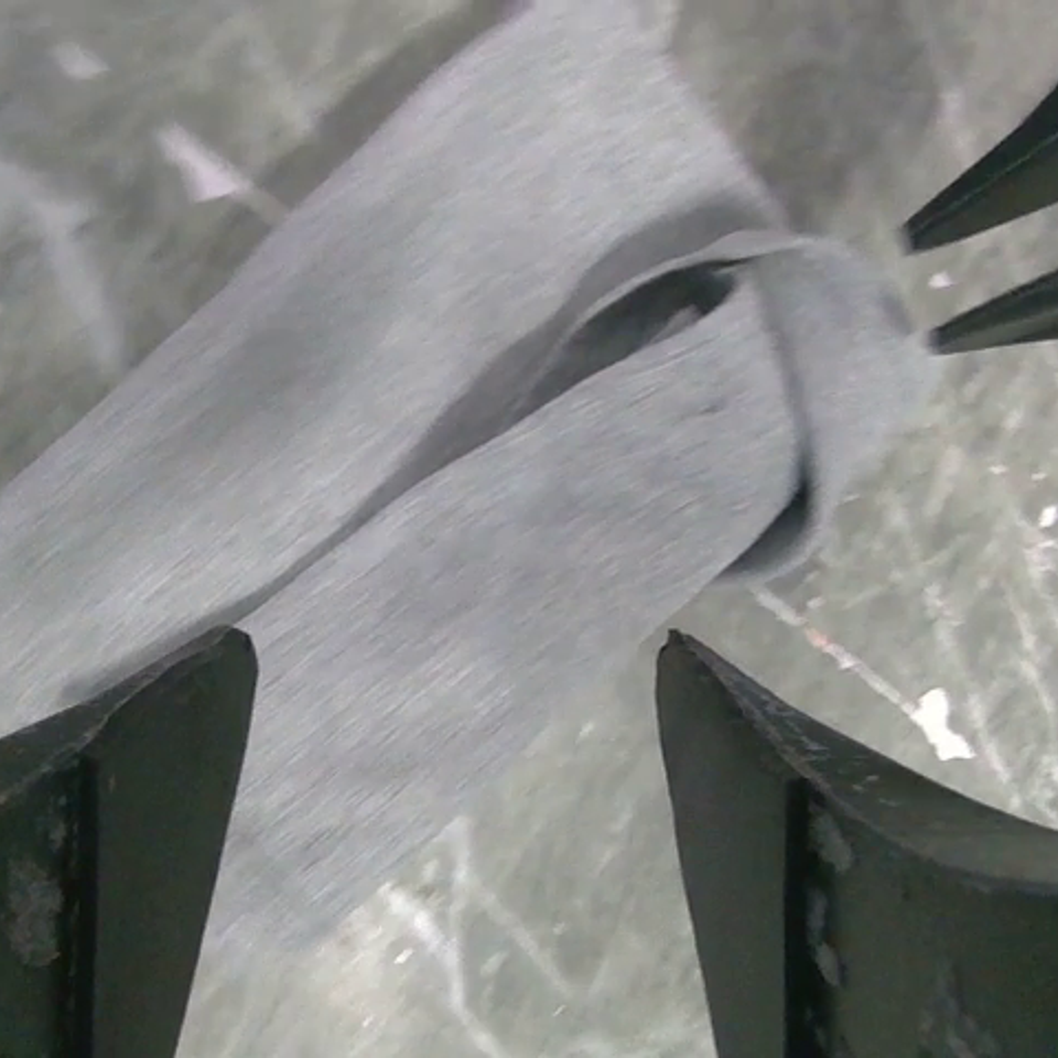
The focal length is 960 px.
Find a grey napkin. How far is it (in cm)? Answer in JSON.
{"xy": [527, 397], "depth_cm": 26.7}
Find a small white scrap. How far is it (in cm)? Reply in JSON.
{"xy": [929, 715], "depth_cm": 33.1}
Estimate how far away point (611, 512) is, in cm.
26.2
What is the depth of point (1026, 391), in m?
0.322
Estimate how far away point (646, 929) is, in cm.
31.2
